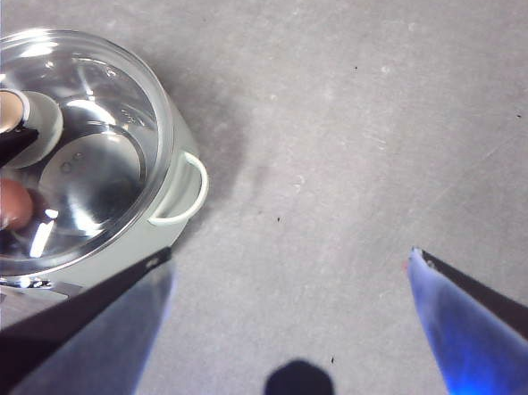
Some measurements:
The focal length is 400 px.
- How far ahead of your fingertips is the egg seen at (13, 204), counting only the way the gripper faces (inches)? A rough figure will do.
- 10in forward.
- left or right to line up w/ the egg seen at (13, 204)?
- That's left.
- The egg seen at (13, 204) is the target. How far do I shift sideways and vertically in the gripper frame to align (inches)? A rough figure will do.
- It's 11in left and 4in down in the gripper's frame.
